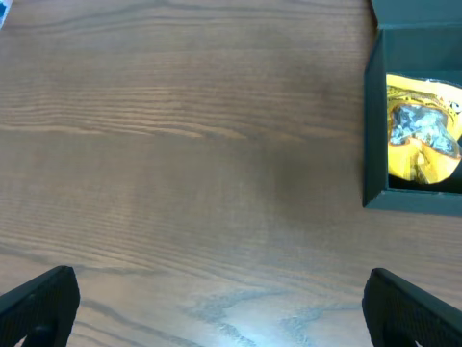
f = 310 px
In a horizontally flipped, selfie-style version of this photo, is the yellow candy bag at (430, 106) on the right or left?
left

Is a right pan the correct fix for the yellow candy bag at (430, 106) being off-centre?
yes

